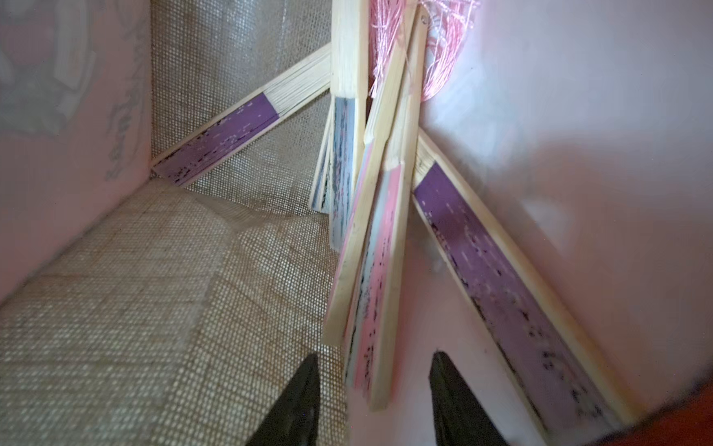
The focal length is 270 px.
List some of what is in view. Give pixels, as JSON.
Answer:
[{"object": "pink fan", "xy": [371, 311]}]

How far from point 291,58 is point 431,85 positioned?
99mm

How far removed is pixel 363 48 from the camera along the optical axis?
15.4cm

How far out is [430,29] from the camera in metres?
0.151

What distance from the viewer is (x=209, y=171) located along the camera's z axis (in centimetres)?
22.0

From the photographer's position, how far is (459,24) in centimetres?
14.6

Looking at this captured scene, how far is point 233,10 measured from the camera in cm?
17.6

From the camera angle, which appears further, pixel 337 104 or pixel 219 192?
pixel 219 192

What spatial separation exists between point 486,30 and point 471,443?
0.161 metres

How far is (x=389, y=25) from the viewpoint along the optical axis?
0.148 meters

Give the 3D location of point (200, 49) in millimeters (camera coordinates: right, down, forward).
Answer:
(-103, -107, 184)

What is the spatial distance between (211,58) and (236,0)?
0.123ft

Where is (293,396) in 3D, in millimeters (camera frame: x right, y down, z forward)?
(-17, 44, 77)

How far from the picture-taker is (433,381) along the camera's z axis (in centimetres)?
9.0

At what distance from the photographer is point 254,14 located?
17.9 cm

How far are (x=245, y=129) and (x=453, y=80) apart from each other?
0.151 m
